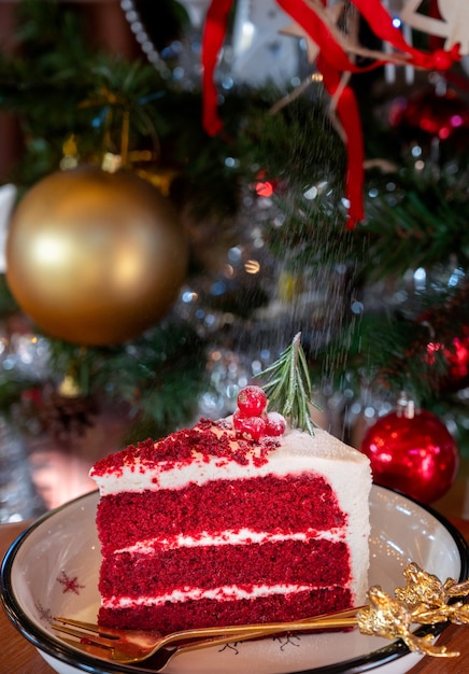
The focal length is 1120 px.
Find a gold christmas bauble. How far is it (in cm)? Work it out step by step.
Location: (95, 256)
Edge pixels: (9, 239), (185, 274)
Span in the image = √((185 - 9)² + (274 - 239)²) = 179 px
Physical span ≈ 10.5 cm
Depth = focal length × physical span / span in the image = 1120 × 10.5 / 179 = 65.7 cm
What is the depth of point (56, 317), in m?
0.67
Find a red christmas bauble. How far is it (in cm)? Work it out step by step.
Location: (412, 454)
Edge pixels: (369, 429), (453, 480)
Span in the image = √((453 - 369)² + (480 - 429)²) = 98 px
Physical span ≈ 5.2 cm
Depth = focal length × physical span / span in the image = 1120 × 5.2 / 98 = 59.4 cm
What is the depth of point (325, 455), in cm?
47.8
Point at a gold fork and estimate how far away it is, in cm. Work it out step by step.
Location: (155, 642)
Edge pixels: (67, 642), (355, 622)
Span in the image = √((355 - 67)² + (642 - 622)²) = 289 px
Physical span ≈ 12.0 cm
Depth = focal length × physical span / span in the image = 1120 × 12.0 / 289 = 46.5 cm
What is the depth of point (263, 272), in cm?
69.9
